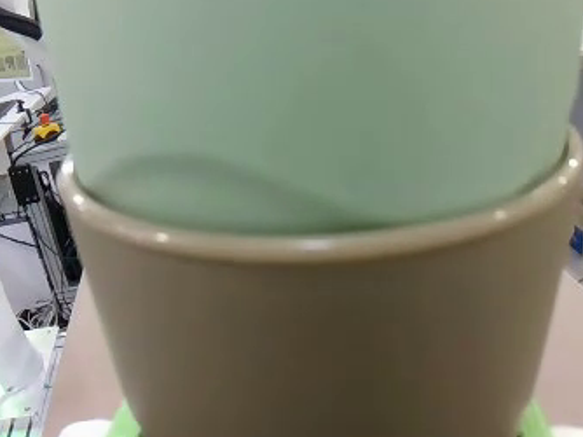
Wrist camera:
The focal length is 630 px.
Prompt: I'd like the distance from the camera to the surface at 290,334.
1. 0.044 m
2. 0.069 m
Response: 2. 0.069 m

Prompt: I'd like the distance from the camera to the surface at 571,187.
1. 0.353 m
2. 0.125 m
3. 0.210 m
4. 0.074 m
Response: 4. 0.074 m

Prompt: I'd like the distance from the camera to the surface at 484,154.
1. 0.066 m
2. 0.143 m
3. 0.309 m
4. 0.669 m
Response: 1. 0.066 m

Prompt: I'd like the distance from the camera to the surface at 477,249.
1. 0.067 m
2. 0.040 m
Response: 1. 0.067 m

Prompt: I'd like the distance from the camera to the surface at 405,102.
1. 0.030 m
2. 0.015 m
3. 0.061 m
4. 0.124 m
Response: 3. 0.061 m

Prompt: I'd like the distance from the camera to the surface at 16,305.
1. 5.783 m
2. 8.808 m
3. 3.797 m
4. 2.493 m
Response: 4. 2.493 m

